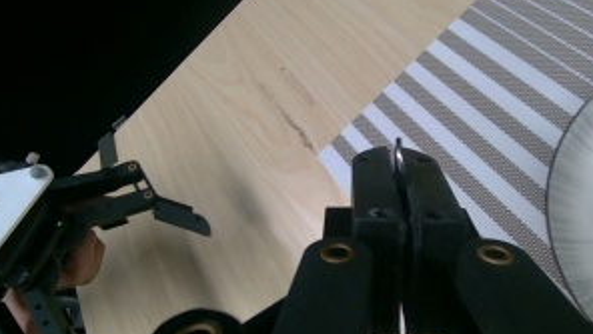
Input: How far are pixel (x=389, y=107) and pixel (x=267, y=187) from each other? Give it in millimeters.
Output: 117 millimeters
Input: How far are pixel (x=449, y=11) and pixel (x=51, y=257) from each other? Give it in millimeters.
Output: 319 millimeters
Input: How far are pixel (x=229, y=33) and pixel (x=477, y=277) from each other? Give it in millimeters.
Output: 429 millimeters
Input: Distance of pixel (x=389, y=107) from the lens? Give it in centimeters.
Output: 32.0 centimeters
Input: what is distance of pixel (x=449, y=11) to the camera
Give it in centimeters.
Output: 31.8 centimeters
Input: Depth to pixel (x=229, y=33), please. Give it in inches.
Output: 17.8 inches
